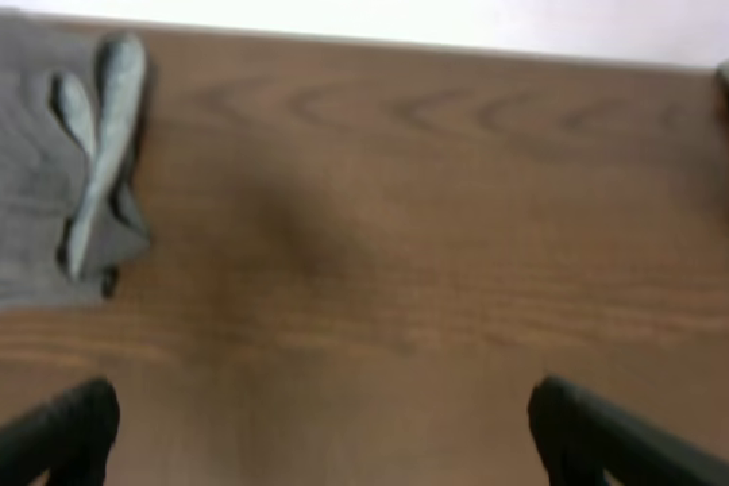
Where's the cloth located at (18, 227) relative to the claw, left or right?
left
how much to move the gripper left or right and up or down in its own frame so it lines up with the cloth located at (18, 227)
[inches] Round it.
left: 8, down: 2
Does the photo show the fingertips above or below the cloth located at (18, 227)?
below
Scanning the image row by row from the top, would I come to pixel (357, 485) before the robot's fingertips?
no
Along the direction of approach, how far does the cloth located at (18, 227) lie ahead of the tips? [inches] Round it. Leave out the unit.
8
